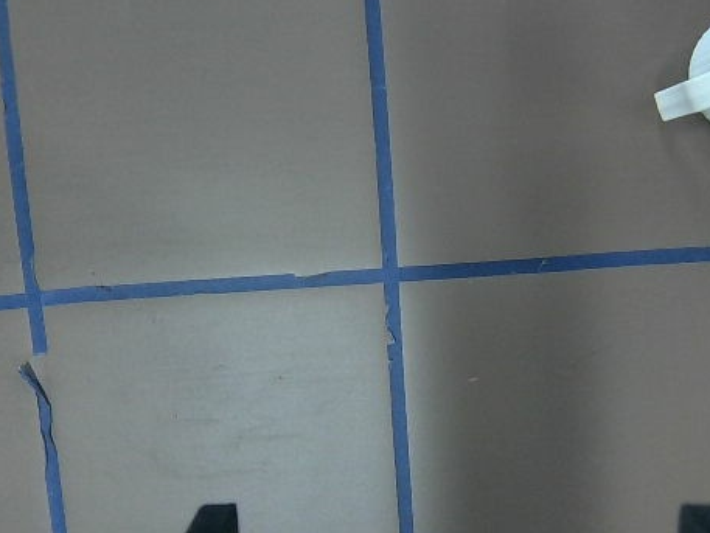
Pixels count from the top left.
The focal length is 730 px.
what depth is the spot at pixel (x=574, y=446) at
Give it in inches. Leave out the unit. 18.8
In this photo, does the spot at pixel (x=412, y=195) lie less than 10 inches from the point the shot was taken from? Write 1 for yes and 0 for no. 0
What is the distance between the camera and the spot at pixel (x=267, y=142), in inches? Leave out the unit. 18.6
